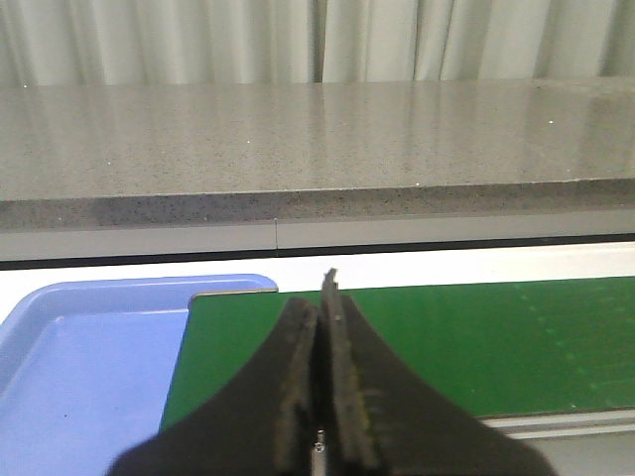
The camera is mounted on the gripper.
less depth (the surface at column 406, row 310 vs the surface at column 510, row 230):
surface at column 406, row 310
the surface at column 553, row 428 distance from viewpoint (mm):
326
additional distance the surface at column 553, row 57 beyond the surface at column 297, row 401 (mm):
1173
the surface at column 46, row 301 camera range (mm):
505
range the surface at column 46, row 301 to the surface at column 553, row 57 (mm):
1252
d(the surface at column 510, row 230, the surface at column 406, row 310) (mm):
290
